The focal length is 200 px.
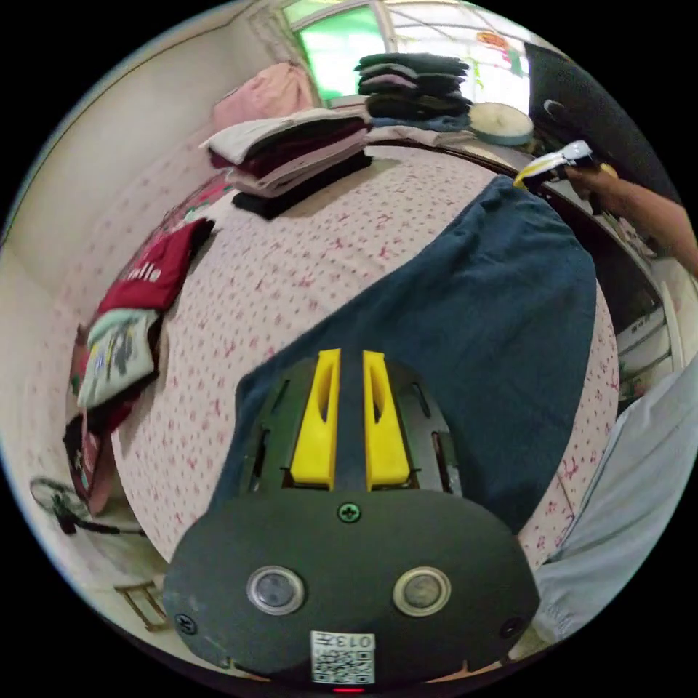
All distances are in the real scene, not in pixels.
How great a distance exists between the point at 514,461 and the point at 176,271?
78.6 cm

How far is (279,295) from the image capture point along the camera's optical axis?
340 mm

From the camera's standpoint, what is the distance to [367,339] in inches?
8.99

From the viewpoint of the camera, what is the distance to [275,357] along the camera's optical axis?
0.261 meters

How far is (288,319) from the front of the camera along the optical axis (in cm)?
31.5

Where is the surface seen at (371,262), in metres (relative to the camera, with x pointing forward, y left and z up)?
(0.325, -0.033, 0.157)

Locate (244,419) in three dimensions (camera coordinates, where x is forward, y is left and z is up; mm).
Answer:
(242, 142, -85)

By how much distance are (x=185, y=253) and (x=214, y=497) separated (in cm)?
61.7

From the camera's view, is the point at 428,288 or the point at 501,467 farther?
the point at 428,288

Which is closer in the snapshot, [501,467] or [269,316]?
[501,467]

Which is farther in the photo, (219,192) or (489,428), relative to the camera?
(219,192)

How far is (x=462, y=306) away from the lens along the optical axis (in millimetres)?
231

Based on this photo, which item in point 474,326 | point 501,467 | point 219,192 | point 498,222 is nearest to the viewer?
point 501,467

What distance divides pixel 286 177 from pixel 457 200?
0.425 meters

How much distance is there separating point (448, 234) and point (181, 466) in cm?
61.7

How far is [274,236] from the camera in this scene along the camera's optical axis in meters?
0.421

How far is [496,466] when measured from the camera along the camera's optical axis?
0.159 m

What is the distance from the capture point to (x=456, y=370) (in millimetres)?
202

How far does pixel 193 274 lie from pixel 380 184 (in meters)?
0.580

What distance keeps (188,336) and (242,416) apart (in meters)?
0.270

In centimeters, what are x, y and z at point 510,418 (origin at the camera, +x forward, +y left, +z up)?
(17.1, -16.8, -6.7)

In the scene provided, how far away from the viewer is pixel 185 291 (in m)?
0.433

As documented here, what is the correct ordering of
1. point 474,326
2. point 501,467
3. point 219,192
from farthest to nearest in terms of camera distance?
point 219,192
point 474,326
point 501,467
